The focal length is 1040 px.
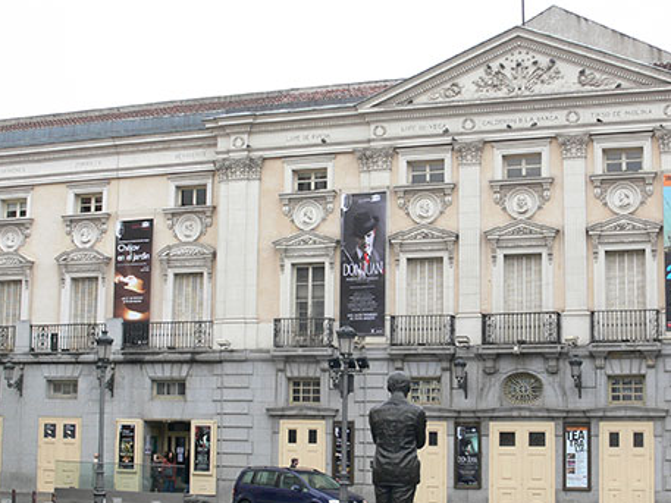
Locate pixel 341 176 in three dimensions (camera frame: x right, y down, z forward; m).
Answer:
(0.21, -2.50, 34.98)

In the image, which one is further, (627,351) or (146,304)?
(146,304)

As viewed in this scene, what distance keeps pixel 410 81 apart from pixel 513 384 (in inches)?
409

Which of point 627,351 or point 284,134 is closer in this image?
point 627,351

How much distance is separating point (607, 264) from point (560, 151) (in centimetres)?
387

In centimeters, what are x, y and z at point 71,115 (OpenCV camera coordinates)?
(-1135, -586, 4588)

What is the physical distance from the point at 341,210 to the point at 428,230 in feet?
10.3

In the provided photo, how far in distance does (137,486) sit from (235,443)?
3.70 metres

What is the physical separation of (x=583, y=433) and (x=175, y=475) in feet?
45.7

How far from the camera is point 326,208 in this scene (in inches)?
1369

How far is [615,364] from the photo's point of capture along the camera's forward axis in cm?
3043

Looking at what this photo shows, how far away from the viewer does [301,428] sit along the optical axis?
33.7 m

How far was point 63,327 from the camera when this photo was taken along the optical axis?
125 feet

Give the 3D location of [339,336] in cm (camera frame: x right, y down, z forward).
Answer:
(11, 205, 2491)

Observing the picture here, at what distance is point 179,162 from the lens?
1475 inches

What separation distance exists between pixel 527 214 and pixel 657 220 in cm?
397

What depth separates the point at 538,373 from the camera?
3113 centimetres

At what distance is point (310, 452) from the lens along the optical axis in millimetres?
33500

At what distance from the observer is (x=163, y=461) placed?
118 ft

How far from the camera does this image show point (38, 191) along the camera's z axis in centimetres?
3969
